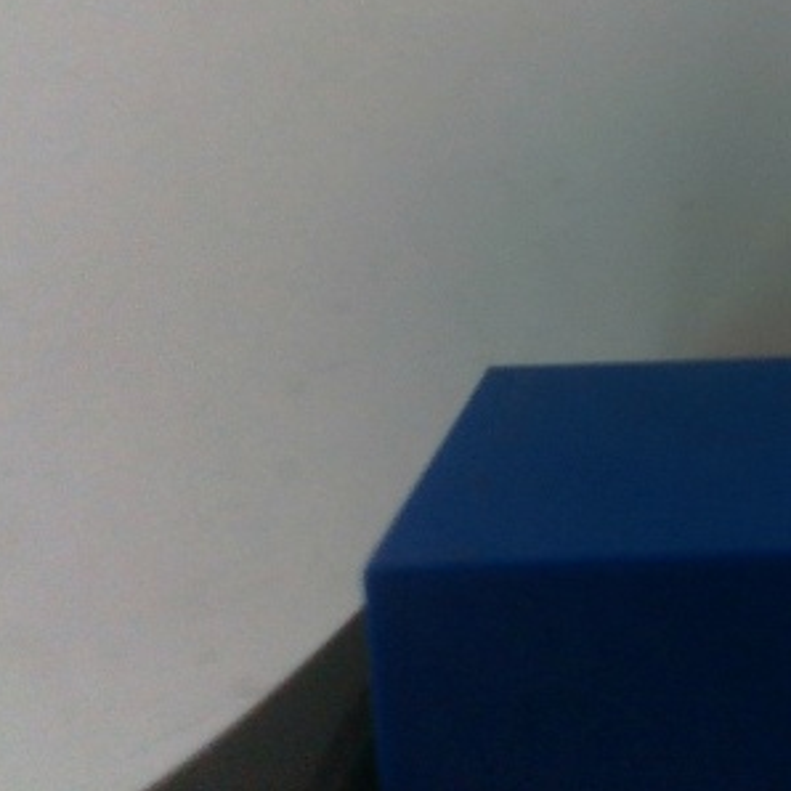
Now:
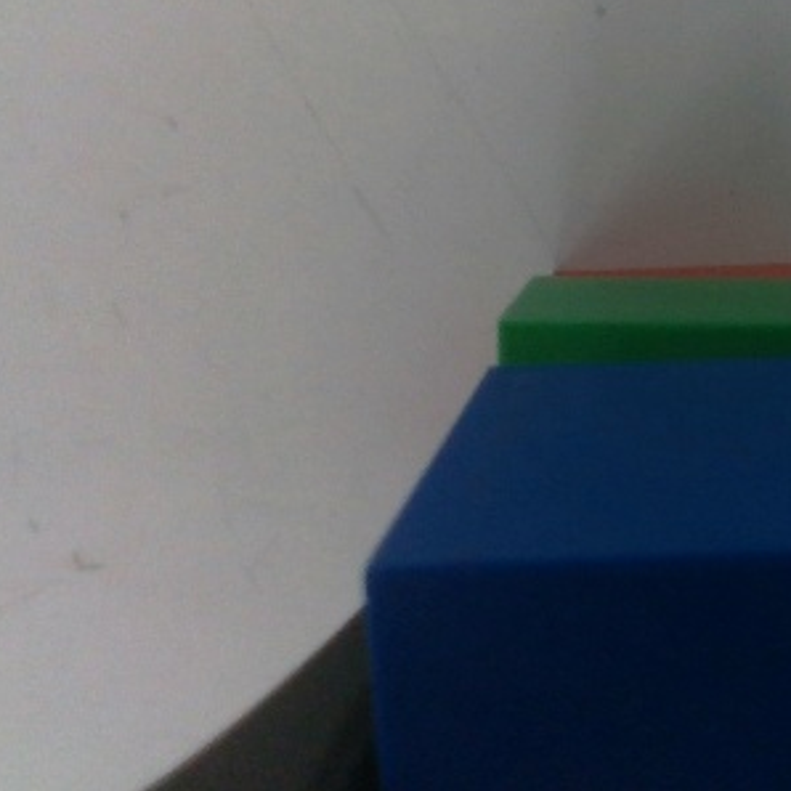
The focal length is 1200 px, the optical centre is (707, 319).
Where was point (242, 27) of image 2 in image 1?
[400, 226]
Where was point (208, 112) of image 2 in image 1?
[371, 295]
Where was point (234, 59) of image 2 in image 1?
[393, 252]
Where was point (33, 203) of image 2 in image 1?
[227, 373]
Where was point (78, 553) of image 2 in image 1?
[253, 669]
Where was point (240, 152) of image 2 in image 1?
[396, 326]
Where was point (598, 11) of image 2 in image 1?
[685, 203]
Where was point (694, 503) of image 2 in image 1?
on the gripper
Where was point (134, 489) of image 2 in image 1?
[301, 612]
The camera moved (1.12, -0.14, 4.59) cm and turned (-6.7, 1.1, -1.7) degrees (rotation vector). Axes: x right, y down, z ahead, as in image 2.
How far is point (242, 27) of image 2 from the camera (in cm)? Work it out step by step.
In image 1: (400, 226)
Lens distortion: small
Without the rotation = (400, 226) rotated by (6.7, -1.1, 1.7) degrees = (375, 72)
Parallax in x = 375 - 242 = 133 px
Pixels from centre = 375 - 707 = -332 px
Depth = (focal length * move right - pixels from centre * move ahead) / parallax = (1200 * 1.12 - (-332) * 4.59) / 133 = (1344 - (-1523.88)) / 133 = 2867.88 / 133 = 21.6 cm
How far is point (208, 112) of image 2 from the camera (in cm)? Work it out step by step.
In image 1: (371, 295)
Lens distortion: small
Without the rotation = (371, 295) rotated by (6.7, -1.1, 1.7) degrees = (346, 143)
Parallax in x = 346 - 208 = 138 px
Pixels from centre = 346 - 707 = -361 px
Depth = (focal length * move right - pixels from centre * move ahead) / parallax = (1200 * 1.12 - (-361) * 4.59) / 138 = (1344 - (-1656.99)) / 138 = 3000.99 / 138 = 21.7 cm
